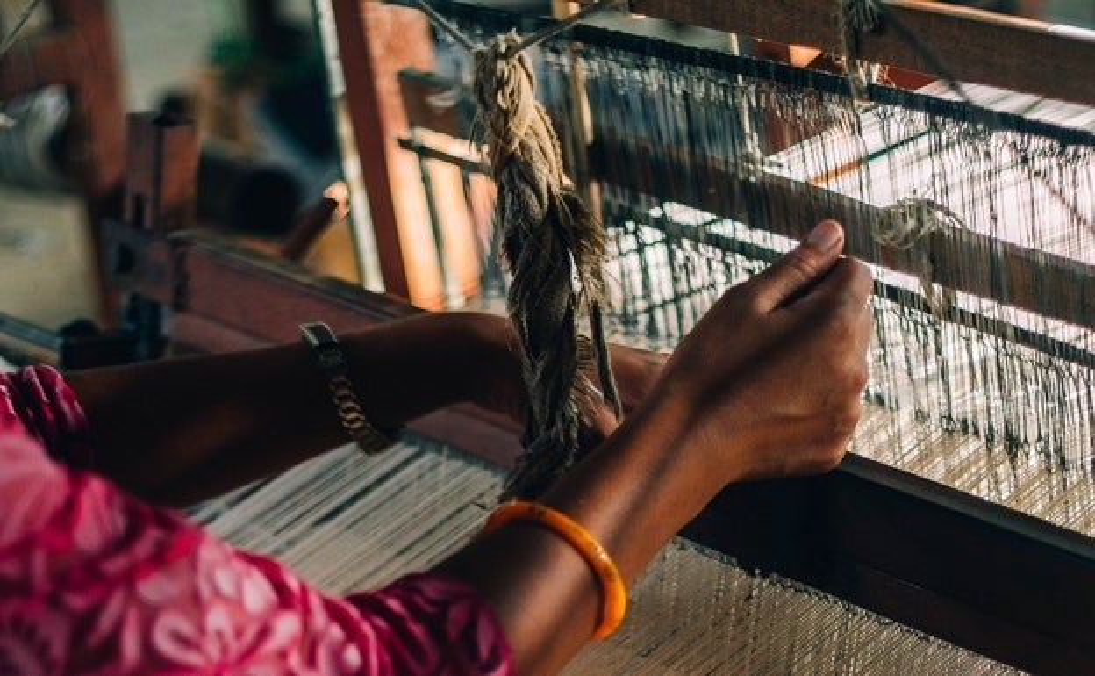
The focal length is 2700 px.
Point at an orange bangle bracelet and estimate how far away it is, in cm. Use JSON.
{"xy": [581, 546], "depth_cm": 129.8}
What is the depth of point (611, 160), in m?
1.766
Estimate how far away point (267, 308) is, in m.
1.918
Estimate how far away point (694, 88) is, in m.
1.636
